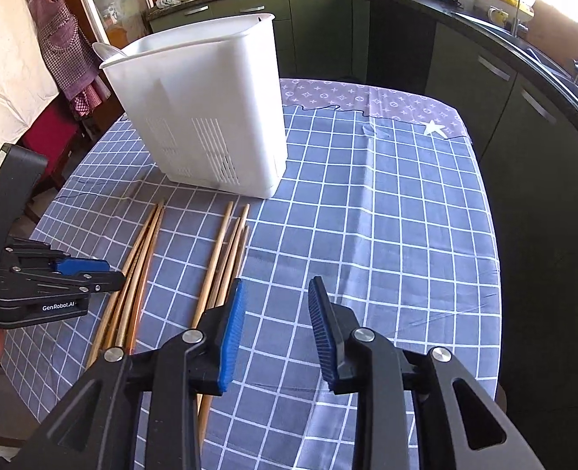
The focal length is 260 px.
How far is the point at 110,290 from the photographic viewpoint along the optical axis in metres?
0.19

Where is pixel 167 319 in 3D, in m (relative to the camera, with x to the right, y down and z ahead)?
(-0.100, 0.071, 0.194)

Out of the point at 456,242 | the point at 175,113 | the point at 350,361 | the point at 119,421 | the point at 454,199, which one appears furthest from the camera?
the point at 454,199

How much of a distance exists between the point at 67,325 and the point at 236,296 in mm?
236

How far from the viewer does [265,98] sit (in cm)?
16.3

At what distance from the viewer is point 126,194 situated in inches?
10.74

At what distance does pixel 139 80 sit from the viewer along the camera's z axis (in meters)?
0.15

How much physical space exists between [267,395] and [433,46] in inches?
42.57

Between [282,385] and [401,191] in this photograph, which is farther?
[401,191]

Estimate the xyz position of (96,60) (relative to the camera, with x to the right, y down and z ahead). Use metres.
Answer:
(-0.885, -0.805, 0.759)

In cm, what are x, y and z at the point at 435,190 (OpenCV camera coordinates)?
(15.2, -4.4, 23.8)

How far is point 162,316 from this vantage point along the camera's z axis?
0.20 metres

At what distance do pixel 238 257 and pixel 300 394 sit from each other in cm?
12.0

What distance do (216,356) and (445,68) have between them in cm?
101.8

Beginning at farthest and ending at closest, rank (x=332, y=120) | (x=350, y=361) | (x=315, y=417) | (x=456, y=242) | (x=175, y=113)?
(x=332, y=120) > (x=456, y=242) > (x=175, y=113) > (x=315, y=417) > (x=350, y=361)

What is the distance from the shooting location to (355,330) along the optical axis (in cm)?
8.2

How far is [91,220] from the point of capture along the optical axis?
0.848 feet

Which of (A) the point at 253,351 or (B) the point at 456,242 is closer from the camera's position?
(A) the point at 253,351

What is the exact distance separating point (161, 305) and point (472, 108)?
0.91 metres

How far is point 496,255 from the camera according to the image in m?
0.19

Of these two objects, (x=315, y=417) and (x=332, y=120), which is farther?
(x=332, y=120)

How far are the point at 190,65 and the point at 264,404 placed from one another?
0.759 feet

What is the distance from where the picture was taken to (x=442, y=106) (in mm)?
318
